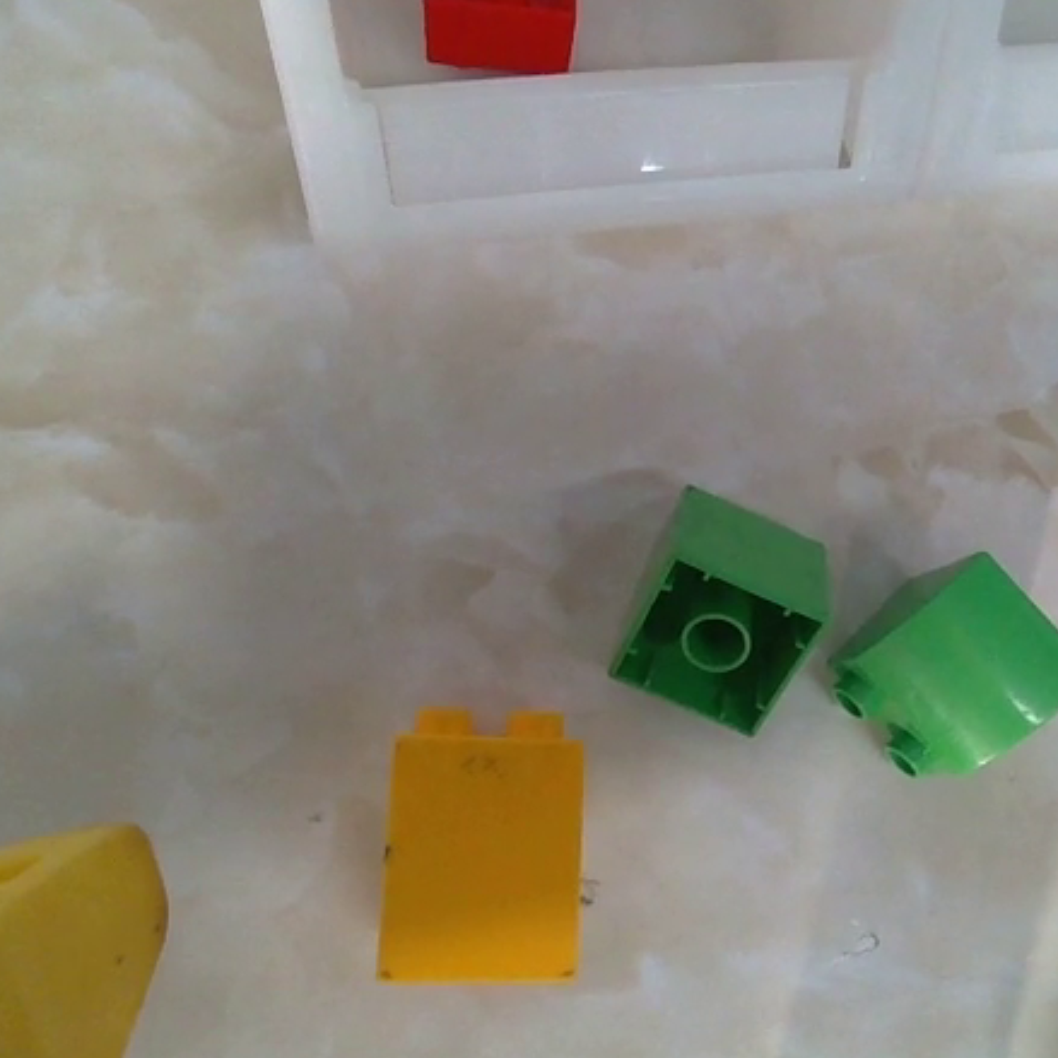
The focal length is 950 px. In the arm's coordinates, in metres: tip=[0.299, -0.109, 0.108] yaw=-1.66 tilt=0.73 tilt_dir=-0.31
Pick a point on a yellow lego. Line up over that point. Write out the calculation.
Yellow lego: pixel (478, 849)
Going straight down, the gripper lands at: (557, 843)
Gap right in the picture: about -0.012 m
Gap up in the picture: about -0.001 m
Picture right, in the arm's axes = (cos(yaw), sin(yaw)) = (cos(-1.66), sin(-1.66)) = (-0.089, -0.996)
Picture up, in the arm's axes = (-sin(yaw), cos(yaw)) = (0.996, -0.089)
Move = gap right * picture right + gap up * picture up = -0.012 * (-0.089, -0.996) + (-0.001) * (0.996, -0.089) = (0.000, 0.012) m
New position = tip + move = (0.299, -0.109) + (0.000, 0.012) = (0.299, -0.097) m
Distance to move = sqrt(0.000^2 + 0.012^2) = 0.012 m
Already lined up (within 0.02 m)? 0.012 < 0.02, so yes
